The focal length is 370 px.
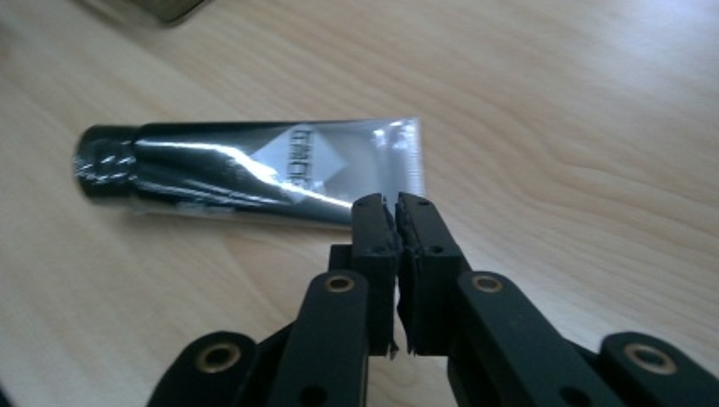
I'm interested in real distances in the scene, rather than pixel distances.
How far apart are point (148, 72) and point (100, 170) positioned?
97mm

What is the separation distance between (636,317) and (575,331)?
0.025 metres

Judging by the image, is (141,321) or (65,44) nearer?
(141,321)

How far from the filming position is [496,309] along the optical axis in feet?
0.208

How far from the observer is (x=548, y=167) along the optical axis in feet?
0.573

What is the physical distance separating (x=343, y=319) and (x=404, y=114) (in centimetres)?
15.0

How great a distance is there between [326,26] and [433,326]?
205 millimetres

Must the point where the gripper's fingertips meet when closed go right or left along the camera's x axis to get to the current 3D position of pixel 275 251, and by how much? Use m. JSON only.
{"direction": "left", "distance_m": 0.046}

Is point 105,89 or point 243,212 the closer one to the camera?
point 243,212

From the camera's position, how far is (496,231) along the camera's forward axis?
163mm

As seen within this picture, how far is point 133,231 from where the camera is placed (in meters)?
0.174

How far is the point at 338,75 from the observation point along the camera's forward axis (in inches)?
8.20

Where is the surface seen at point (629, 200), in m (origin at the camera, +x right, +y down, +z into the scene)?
(0.122, -0.001, 0.165)

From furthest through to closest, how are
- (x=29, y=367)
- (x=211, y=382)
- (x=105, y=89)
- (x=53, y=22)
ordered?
(x=53, y=22) > (x=105, y=89) > (x=29, y=367) > (x=211, y=382)

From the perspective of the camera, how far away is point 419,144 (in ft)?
0.603

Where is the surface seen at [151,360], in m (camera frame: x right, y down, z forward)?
(-0.084, 0.064, 0.149)

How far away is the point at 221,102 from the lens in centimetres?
20.6

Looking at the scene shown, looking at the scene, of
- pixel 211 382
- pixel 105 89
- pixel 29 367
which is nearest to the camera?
pixel 211 382

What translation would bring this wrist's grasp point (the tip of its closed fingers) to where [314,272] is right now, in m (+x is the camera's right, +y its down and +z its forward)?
(-0.028, 0.023, 0.048)

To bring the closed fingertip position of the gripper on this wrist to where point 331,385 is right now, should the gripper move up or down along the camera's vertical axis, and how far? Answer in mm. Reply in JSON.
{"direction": "down", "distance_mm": 17}

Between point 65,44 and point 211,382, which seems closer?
point 211,382

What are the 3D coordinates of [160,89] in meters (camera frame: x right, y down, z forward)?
(-0.116, -0.066, 0.214)

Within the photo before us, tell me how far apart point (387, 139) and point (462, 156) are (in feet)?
0.125

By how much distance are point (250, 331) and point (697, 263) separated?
0.186 metres

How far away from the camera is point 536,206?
0.167 metres

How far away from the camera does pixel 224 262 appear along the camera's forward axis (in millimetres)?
165

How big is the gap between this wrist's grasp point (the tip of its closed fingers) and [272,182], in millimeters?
67
